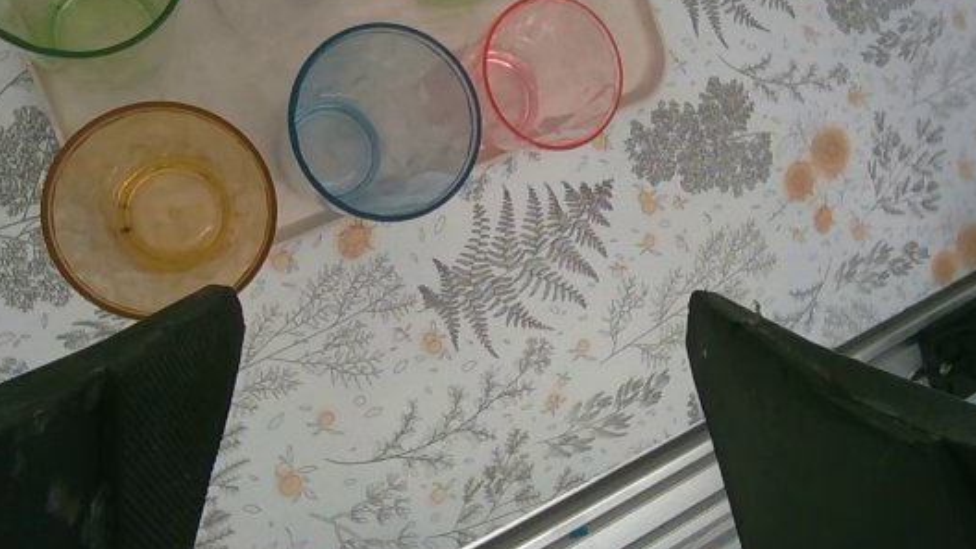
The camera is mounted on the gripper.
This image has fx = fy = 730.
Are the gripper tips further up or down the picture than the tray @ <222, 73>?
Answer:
Down
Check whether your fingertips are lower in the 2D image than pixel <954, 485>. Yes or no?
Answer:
No
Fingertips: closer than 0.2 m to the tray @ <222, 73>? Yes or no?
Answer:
No
